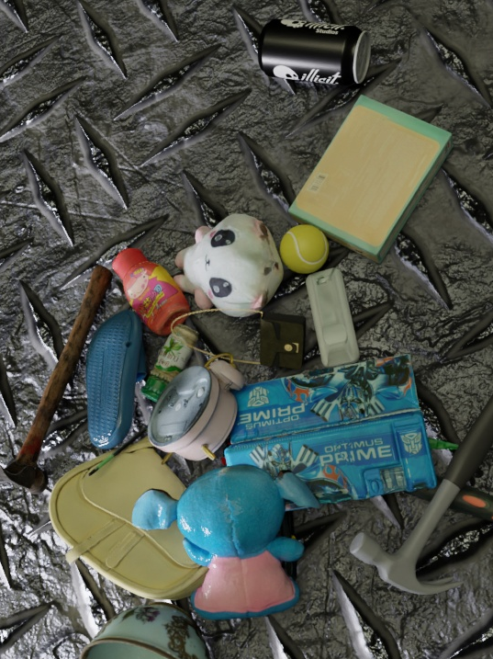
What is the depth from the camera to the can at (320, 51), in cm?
119.3
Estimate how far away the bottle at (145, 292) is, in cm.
118.4
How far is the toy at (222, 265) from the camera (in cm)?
114.3
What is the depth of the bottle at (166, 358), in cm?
115.0
